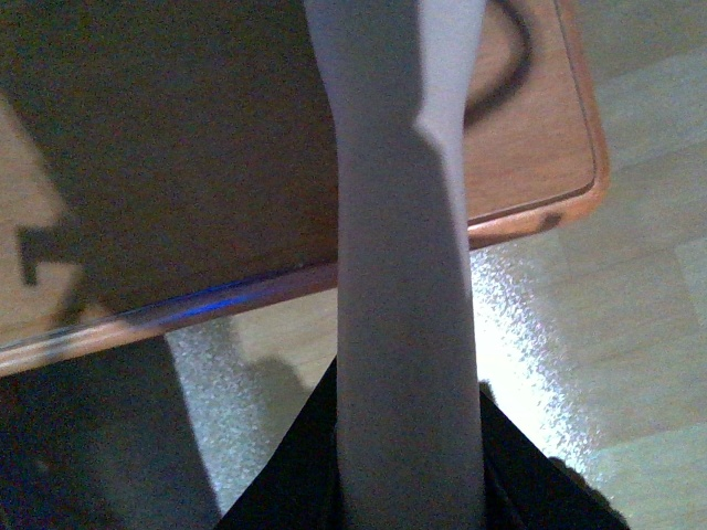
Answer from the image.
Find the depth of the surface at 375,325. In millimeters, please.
Approx. 71mm.
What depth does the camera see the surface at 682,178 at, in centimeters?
Approx. 63.5cm.
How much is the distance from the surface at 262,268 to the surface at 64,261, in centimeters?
Approx. 7.2cm.
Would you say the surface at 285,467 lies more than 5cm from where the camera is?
Yes.
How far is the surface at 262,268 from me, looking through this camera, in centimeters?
Approx. 14.4cm.
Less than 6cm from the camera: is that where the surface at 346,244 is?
No.
